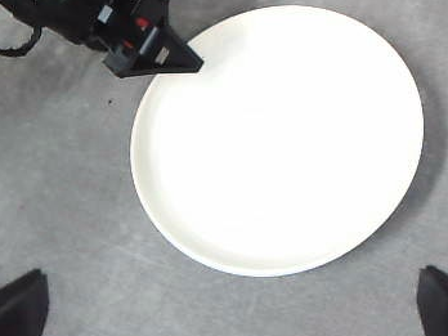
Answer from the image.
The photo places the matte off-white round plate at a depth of 42 cm.
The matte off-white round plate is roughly 21 cm across.
